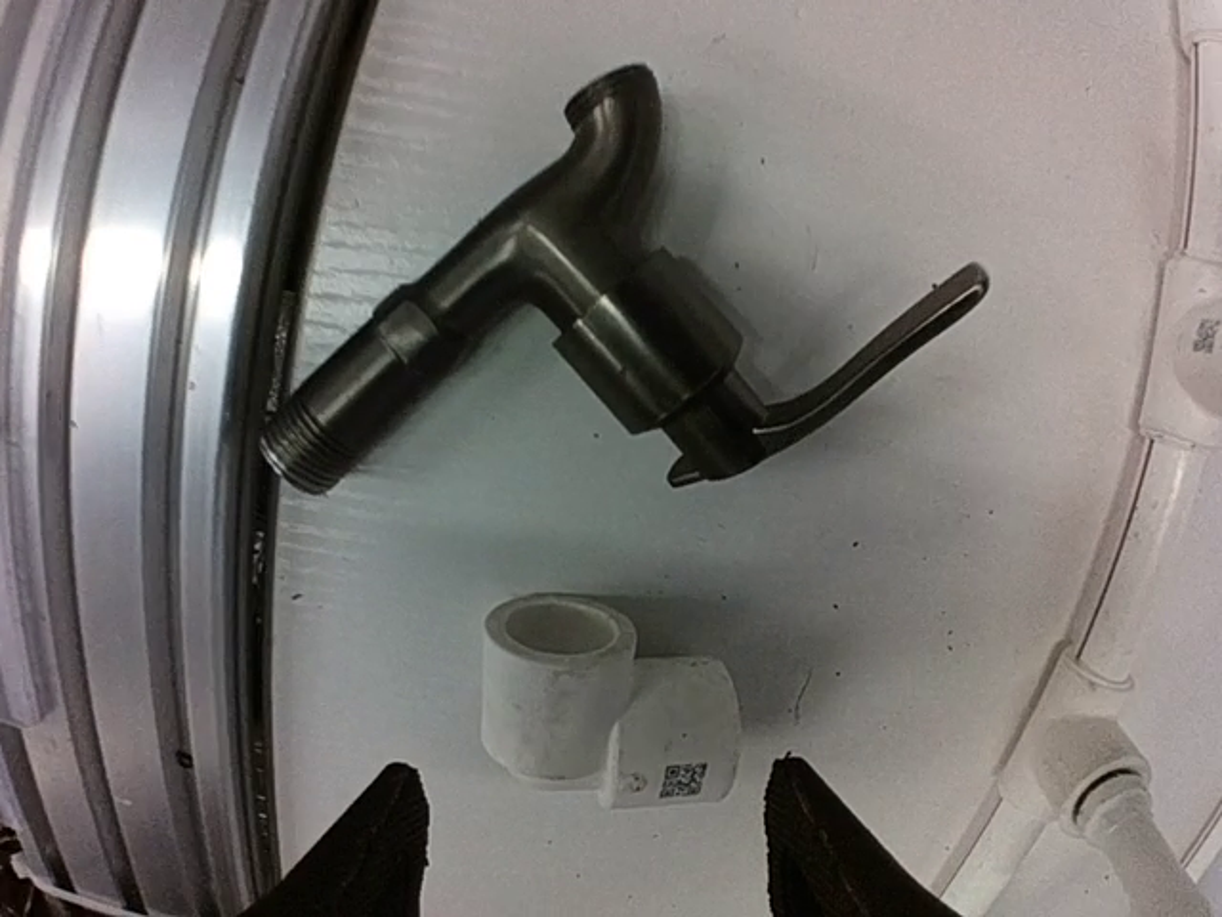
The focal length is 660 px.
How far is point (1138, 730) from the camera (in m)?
0.247
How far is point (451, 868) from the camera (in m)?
0.179
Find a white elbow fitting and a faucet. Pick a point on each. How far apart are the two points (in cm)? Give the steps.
White elbow fitting: at (583, 715), depth ≈ 13.0 cm
Faucet: at (652, 342), depth ≈ 11.6 cm
Offset in the image plane ≈ 7.5 cm
Depth offset = 13.0 - 11.6 = 1.4 cm
Straight-line distance = √(offset in the image plane² + depth offset²) = √(7.5² + 1.4²) = 7.6 cm
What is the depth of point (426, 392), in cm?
13.8
